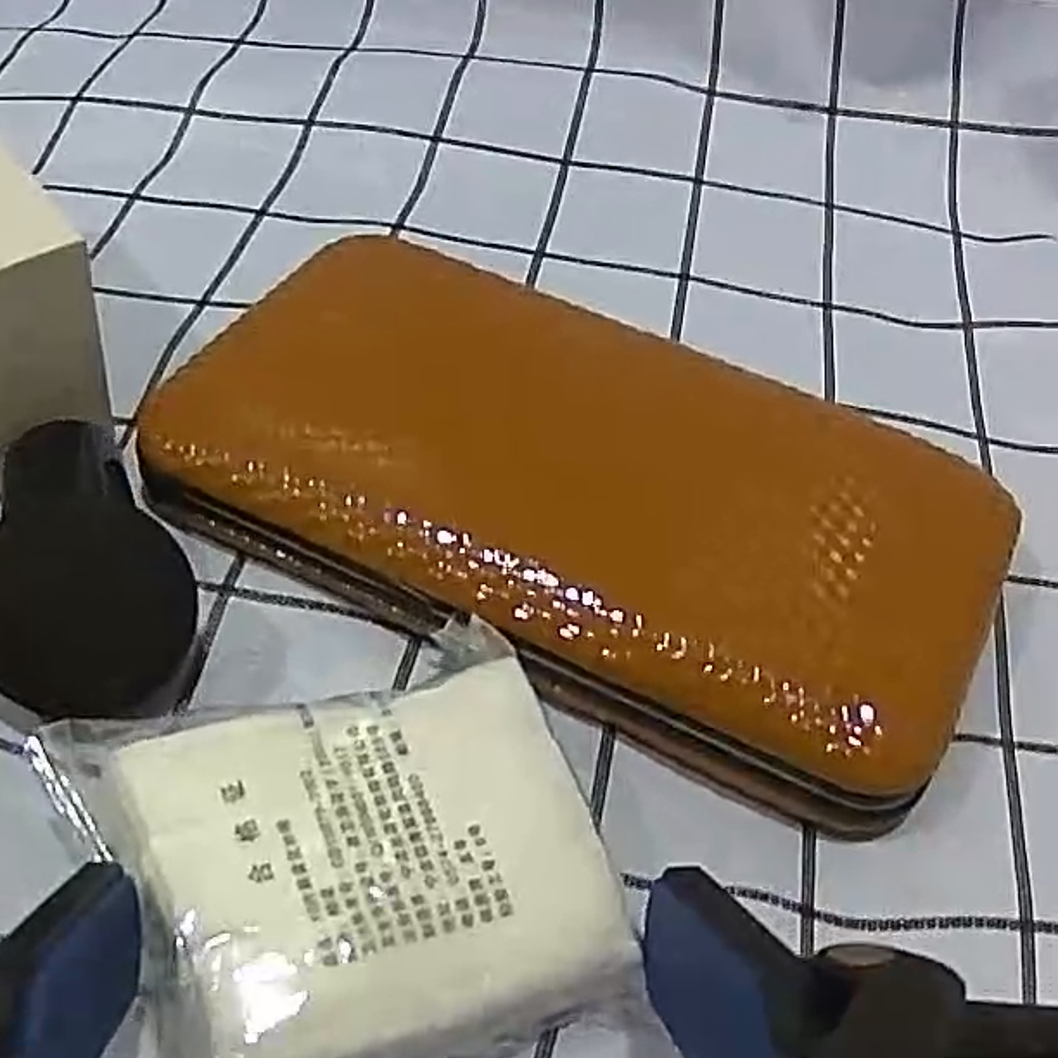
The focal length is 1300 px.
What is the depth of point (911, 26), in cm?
30.9
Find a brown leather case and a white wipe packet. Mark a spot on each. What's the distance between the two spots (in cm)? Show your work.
Brown leather case: at (737, 569), depth ≈ 20.2 cm
White wipe packet: at (382, 889), depth ≈ 13.6 cm
Offset in the image plane ≈ 6.6 cm
Depth offset = 20.2 - 13.6 = 6.6 cm
Distance = sqrt(offset in the image plane^2 + depth offset^2) = sqrt(6.6^2 + 6.6^2) = 9.3 cm
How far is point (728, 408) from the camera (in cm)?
22.6
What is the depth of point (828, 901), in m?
0.181
